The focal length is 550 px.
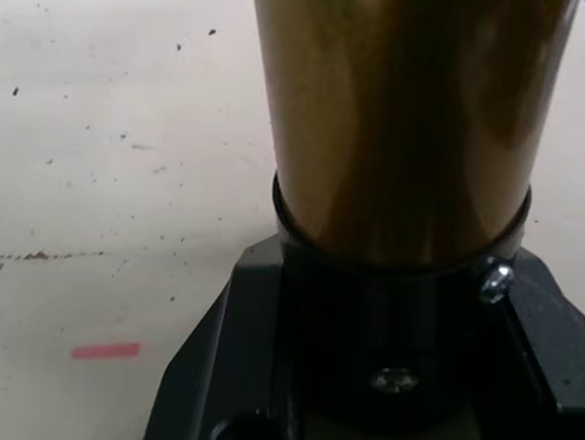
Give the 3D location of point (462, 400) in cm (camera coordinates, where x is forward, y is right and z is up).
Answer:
(7.9, 2.5, -2.6)

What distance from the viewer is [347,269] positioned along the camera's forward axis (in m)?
0.060

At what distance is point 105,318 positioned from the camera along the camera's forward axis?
10.0 cm

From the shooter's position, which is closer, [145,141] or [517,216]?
[517,216]

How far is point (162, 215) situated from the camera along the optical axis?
0.376 feet

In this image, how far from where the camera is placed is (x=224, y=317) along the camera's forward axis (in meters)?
0.068

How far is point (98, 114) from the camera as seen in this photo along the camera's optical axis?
0.453 ft

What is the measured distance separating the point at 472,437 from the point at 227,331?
0.042 metres

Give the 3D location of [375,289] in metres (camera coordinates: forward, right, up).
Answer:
(0.061, 0.009, -0.008)

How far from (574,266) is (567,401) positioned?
0.054 metres

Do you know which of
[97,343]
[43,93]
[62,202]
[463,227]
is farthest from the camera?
[43,93]

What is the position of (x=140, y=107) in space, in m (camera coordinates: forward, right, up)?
(0.139, -0.039, 0.029)

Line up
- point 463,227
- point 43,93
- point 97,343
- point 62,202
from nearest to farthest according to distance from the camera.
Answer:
point 463,227
point 97,343
point 62,202
point 43,93

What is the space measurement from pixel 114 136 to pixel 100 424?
0.228ft

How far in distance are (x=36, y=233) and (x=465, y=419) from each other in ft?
0.291

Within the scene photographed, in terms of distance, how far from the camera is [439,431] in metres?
0.082

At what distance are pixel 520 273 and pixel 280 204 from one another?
0.034 m

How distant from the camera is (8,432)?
88mm

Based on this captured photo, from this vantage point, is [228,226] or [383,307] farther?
[228,226]

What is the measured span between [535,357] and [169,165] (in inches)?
3.51

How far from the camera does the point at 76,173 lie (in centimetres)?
12.4

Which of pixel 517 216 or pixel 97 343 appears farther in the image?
pixel 97 343

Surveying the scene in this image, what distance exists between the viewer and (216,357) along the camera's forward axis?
63mm
